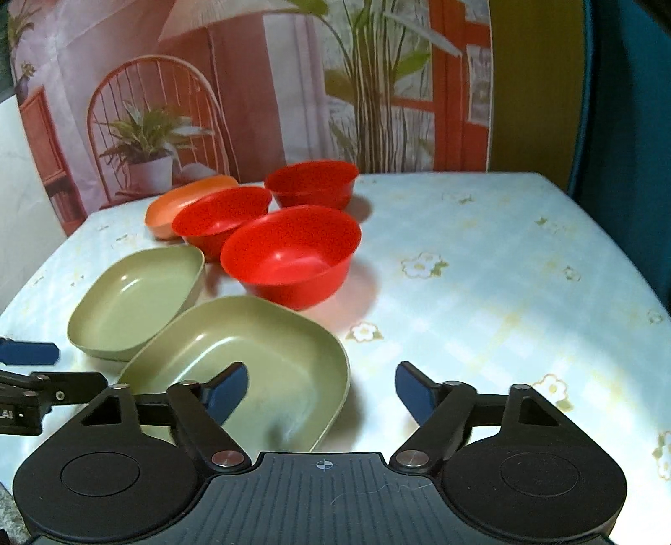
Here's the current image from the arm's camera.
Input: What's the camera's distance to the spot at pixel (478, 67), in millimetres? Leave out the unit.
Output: 382
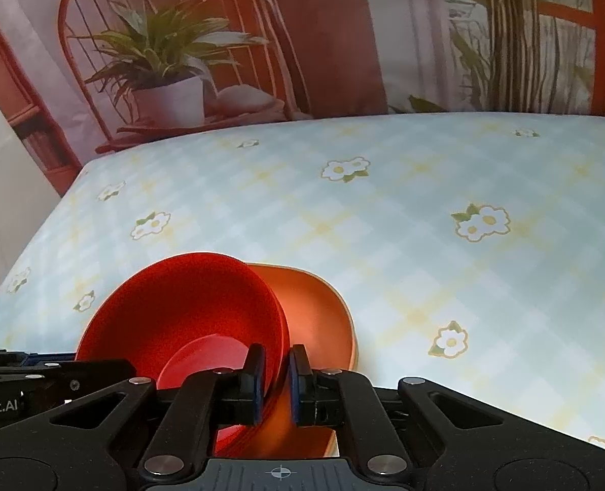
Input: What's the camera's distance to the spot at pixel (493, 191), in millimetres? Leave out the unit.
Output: 287
